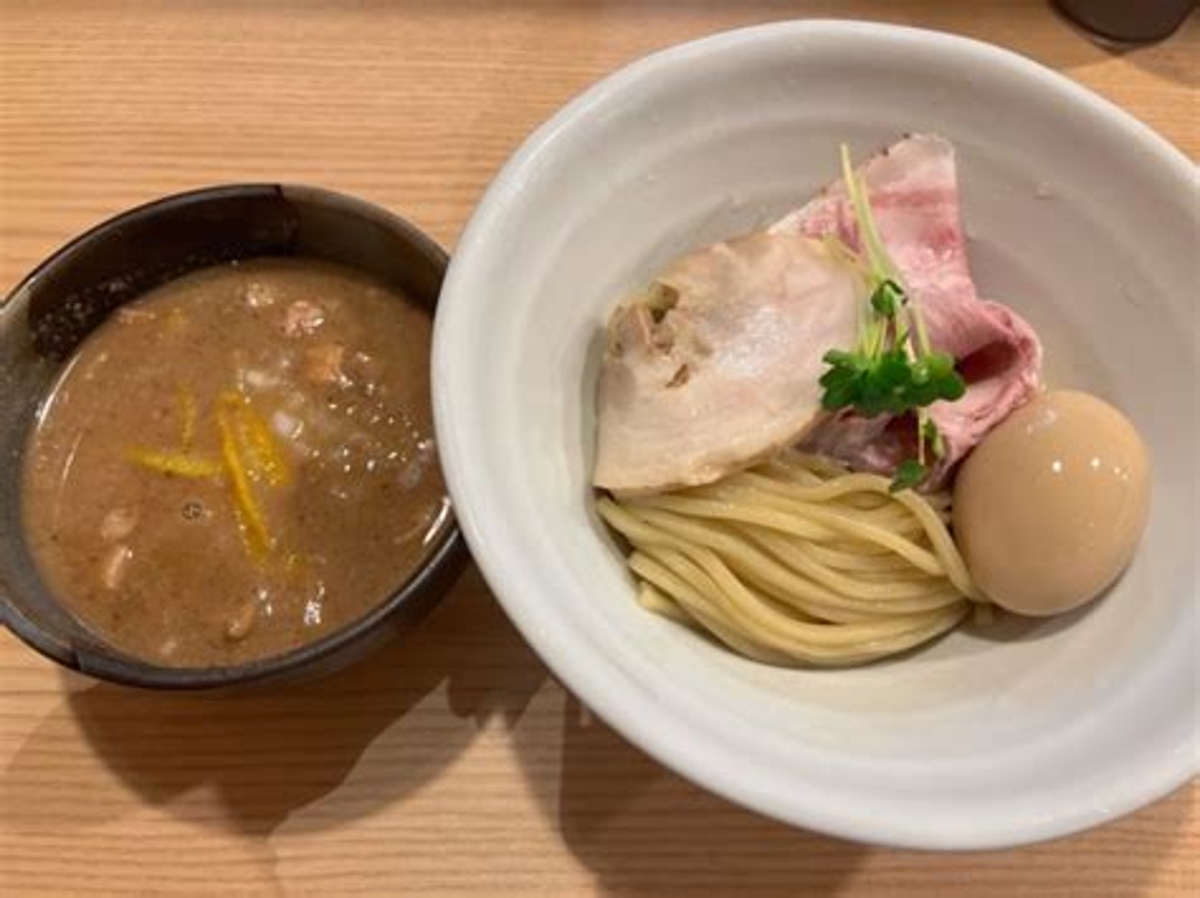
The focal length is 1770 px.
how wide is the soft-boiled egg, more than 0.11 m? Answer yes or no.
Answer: No.
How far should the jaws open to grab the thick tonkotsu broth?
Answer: Approximately 0.105 m.
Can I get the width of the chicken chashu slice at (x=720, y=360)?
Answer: Approximately 0.052 m.
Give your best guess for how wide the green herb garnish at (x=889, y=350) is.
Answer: Approximately 0.029 m.
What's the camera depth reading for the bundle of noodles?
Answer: Approximately 0.441 m.
